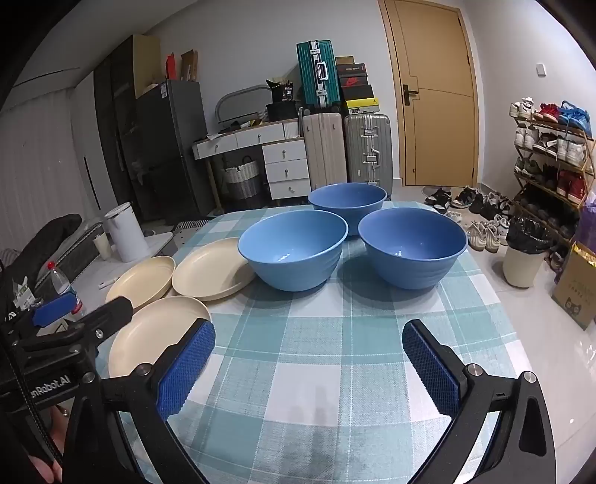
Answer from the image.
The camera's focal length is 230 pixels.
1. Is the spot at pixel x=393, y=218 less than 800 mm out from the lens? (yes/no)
yes
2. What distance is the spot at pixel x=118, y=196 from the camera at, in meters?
~1.95 m
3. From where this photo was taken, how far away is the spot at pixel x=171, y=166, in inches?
~66 in
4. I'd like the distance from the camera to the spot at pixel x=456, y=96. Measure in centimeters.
~145 cm
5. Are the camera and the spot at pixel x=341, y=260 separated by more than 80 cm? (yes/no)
no
